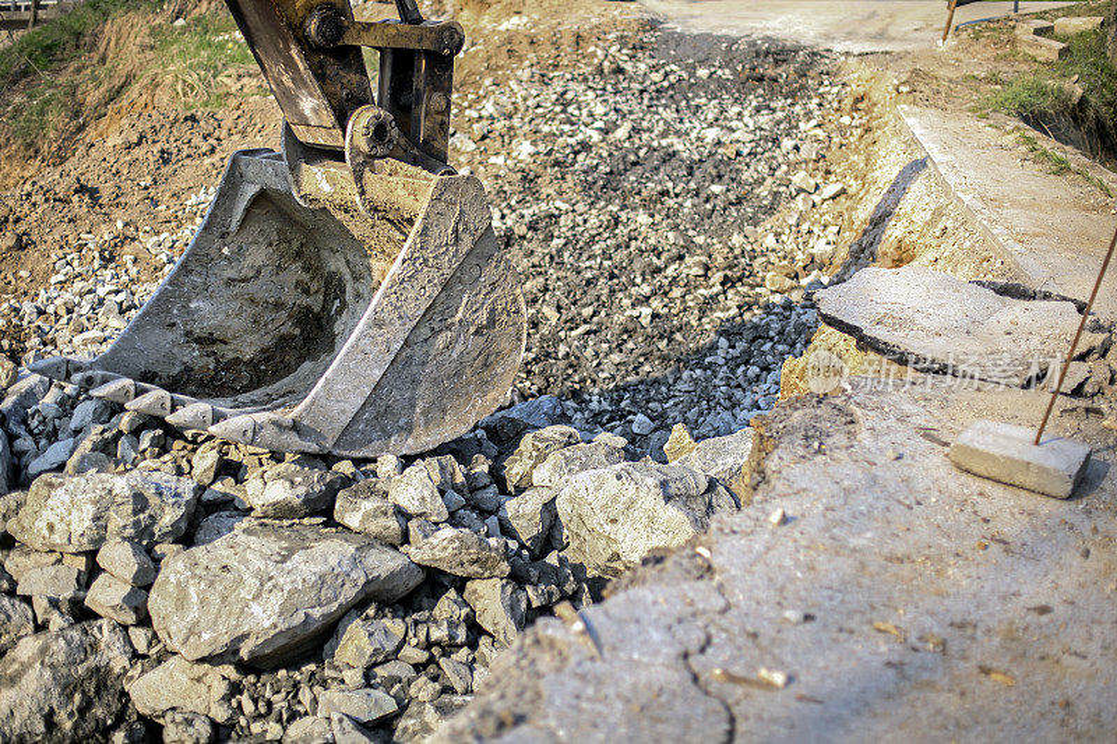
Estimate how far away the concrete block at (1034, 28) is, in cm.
783.2
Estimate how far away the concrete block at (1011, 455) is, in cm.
223.2
